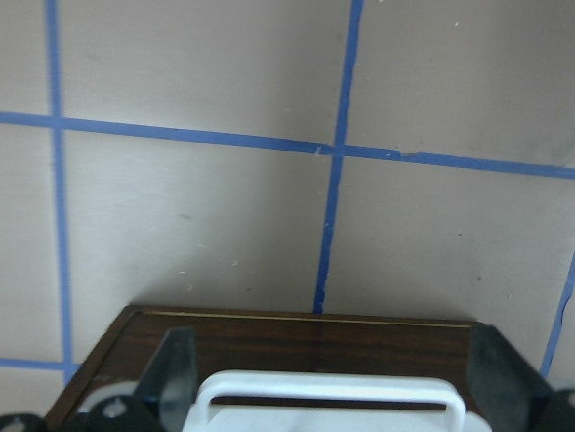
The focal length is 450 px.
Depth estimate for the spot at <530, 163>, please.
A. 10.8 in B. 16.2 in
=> B
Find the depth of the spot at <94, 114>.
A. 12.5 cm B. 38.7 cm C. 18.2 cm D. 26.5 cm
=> B
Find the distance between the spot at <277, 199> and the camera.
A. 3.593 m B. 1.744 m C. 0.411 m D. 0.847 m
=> C
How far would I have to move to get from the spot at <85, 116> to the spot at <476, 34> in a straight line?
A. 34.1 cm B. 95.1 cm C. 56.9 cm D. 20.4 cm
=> A
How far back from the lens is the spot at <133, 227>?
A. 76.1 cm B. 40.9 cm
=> B
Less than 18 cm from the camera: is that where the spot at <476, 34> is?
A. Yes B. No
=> B
